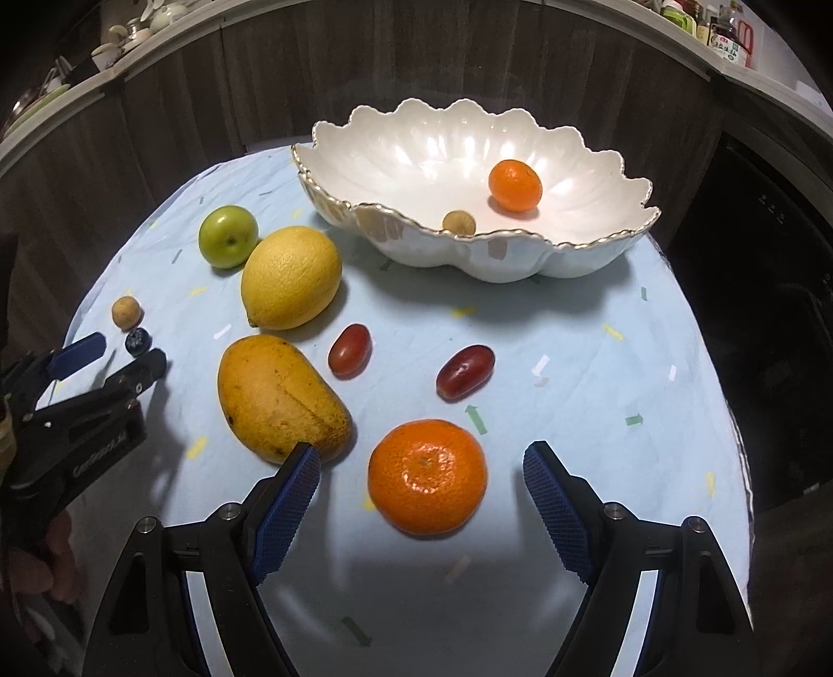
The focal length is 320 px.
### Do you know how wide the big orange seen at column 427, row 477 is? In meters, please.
approximately 0.044 meters

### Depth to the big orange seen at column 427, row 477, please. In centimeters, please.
approximately 10.5 centimeters

